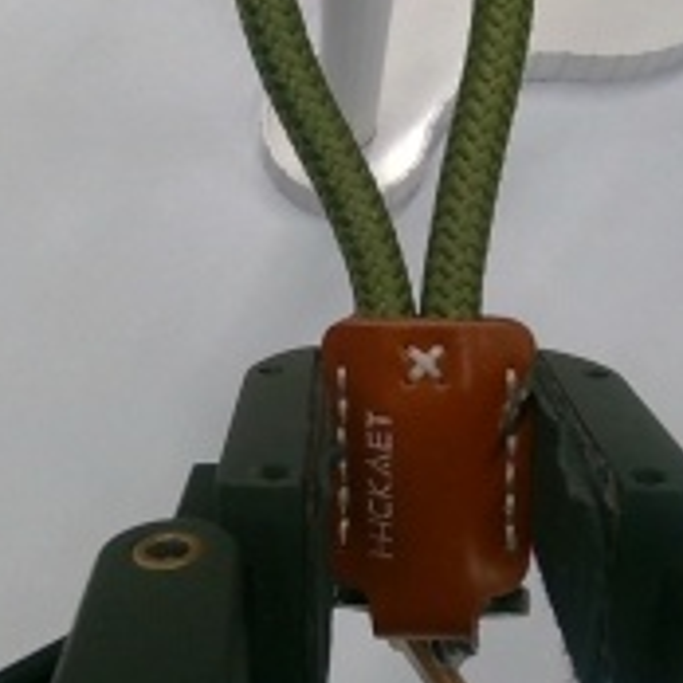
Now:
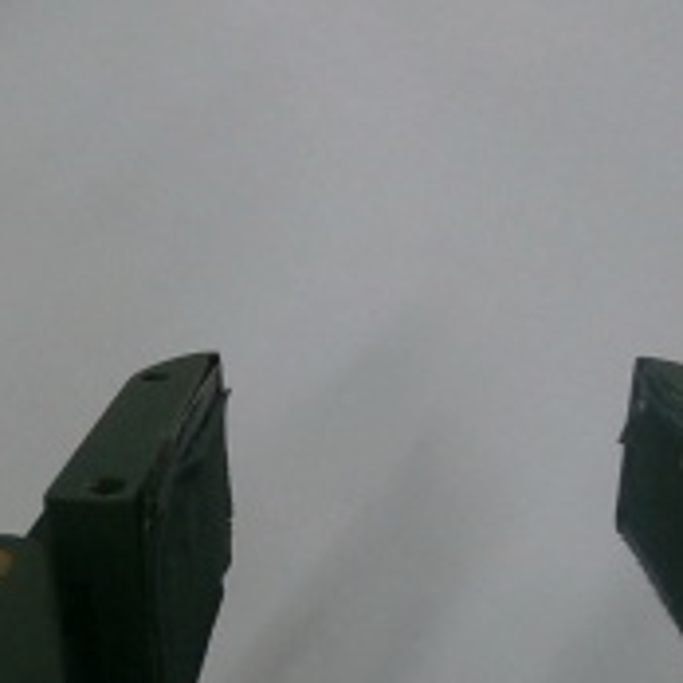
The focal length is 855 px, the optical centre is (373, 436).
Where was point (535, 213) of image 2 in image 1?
hidden
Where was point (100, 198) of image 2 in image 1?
hidden
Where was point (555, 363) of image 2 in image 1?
hidden
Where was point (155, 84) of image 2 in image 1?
hidden
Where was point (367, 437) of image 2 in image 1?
[542, 674]
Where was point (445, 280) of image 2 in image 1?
hidden
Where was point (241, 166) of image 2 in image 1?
hidden
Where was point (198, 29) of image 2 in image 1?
hidden
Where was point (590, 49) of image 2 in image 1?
[680, 382]
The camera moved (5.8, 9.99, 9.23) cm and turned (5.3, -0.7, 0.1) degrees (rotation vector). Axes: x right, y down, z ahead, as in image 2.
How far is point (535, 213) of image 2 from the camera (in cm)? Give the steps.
Same point in image 1: hidden, so can't triangulate
Depth by eye ≈ 18.7 cm
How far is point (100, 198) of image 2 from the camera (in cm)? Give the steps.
Same point in image 1: hidden, so can't triangulate
Depth by eye ≈ 18.1 cm
